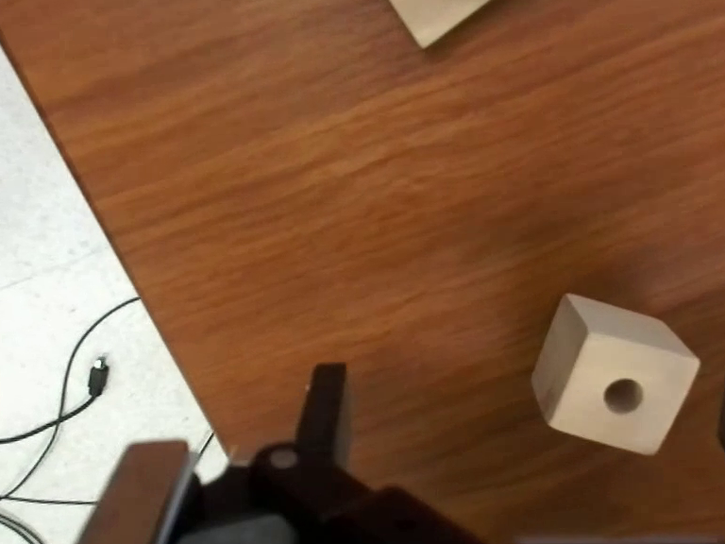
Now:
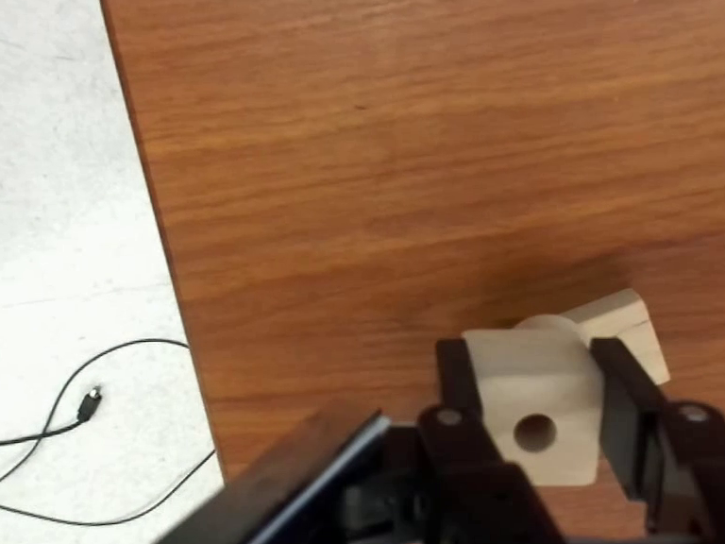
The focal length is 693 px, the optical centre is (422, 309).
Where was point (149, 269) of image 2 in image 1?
hidden
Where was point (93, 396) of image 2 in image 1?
[100, 367]
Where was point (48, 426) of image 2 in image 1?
[63, 409]
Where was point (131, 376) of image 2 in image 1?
[132, 339]
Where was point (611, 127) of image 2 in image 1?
out of view
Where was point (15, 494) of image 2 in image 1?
[49, 485]
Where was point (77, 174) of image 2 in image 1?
[22, 136]
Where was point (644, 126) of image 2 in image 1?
out of view
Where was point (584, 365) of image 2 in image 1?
moved
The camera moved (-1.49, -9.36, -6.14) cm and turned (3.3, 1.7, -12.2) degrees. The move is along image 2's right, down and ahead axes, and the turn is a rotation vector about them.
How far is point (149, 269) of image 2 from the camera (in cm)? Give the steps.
Same point in image 1: hidden, so can't triangulate
Depth ≈ 100.0 cm
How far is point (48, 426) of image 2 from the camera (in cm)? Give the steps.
Same point in image 1: (63, 409)
Lens distortion: small
Without the rotation = (63, 409) rotated by (-3.3, -1.7, 12.2) degrees = (16, 369)
Parallax in y = 369 - 426 = -57 px
Pixels from centre = 369 - 309 = 60 px
Depth = (focal length * move down - pixels from centre * move ahead) / parallax = (693 * (-9.36) - 60 * (-6.14)) / (-57) = (-6486.48 - (-368.4)) / (-57) = -6118.08 / (-57) = 107.3 cm
